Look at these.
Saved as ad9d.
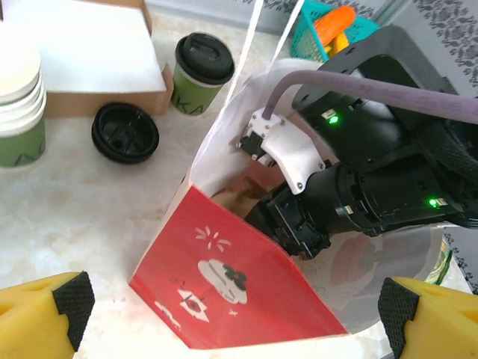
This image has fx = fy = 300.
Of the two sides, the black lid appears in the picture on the left.
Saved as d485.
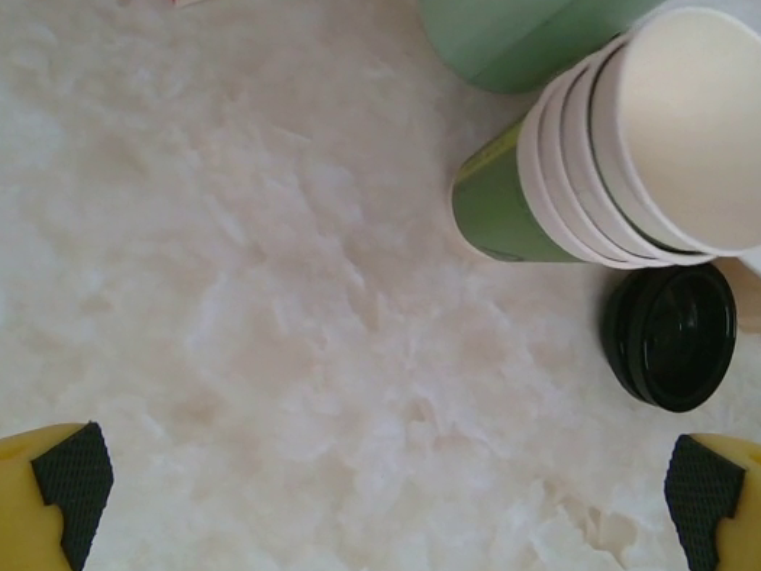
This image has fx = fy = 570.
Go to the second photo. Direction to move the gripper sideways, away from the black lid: left.
